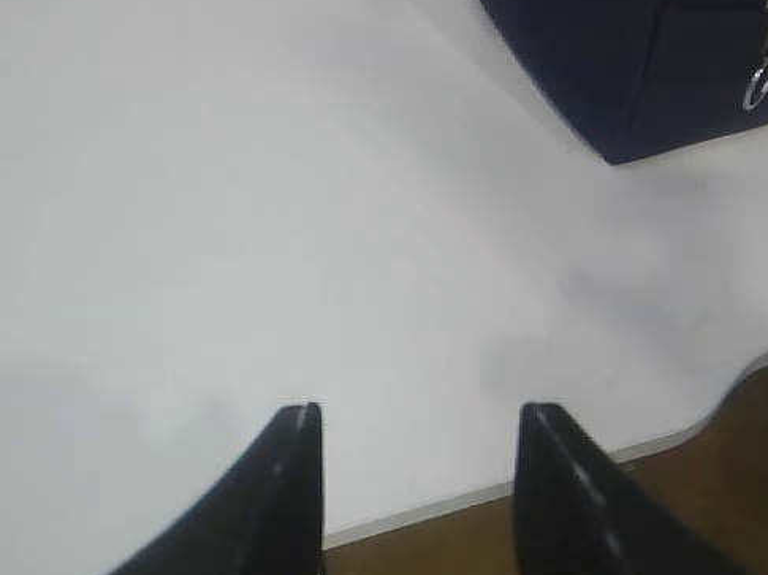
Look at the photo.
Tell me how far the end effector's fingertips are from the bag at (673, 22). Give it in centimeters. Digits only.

31.0

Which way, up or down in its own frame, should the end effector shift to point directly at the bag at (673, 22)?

up

